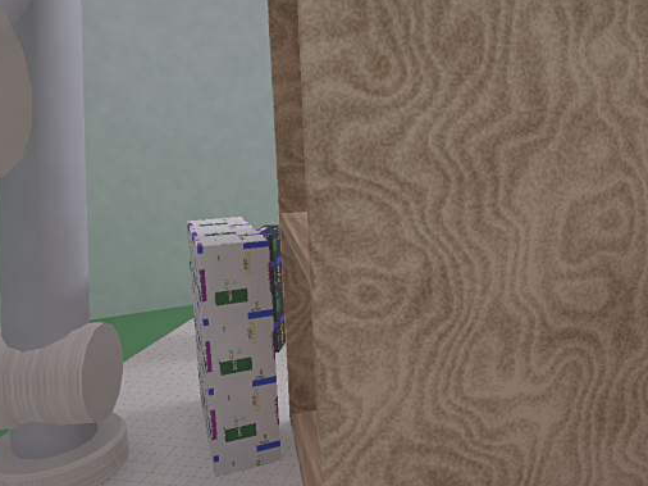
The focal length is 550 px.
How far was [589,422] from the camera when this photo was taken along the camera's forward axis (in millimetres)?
382

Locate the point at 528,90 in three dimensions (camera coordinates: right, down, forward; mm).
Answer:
(130, -97, 328)

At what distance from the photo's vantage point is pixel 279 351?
833 mm

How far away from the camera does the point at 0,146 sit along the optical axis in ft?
0.946

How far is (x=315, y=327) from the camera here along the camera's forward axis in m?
0.336

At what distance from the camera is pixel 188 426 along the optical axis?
641mm

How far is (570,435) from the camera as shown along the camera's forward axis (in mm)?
381

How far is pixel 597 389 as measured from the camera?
378 millimetres

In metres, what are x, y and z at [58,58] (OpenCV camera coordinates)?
(-0.240, -0.170, 0.527)

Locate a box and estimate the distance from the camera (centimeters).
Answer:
(234,343), 52.5 centimeters

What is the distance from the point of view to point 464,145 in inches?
12.94
